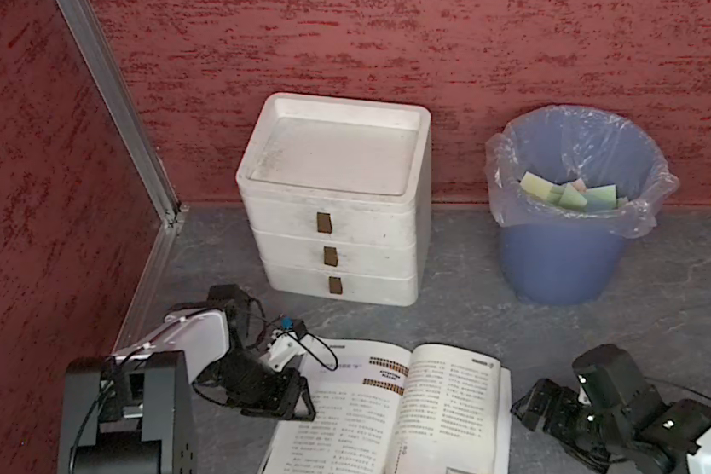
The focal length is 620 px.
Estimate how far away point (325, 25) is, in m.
0.960
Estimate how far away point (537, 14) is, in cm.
95.5
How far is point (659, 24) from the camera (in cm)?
96.5
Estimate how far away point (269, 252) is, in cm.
100.1
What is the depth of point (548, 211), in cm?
85.5
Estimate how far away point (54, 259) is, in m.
0.906
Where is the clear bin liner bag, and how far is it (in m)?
(550, 144), 1.006 m
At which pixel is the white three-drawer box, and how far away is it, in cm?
(337, 194), 90.7 cm
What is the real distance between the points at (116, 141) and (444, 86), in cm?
58.9
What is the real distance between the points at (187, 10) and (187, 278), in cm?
45.9
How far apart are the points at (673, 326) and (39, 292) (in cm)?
98.9
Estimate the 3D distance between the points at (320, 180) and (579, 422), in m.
0.510
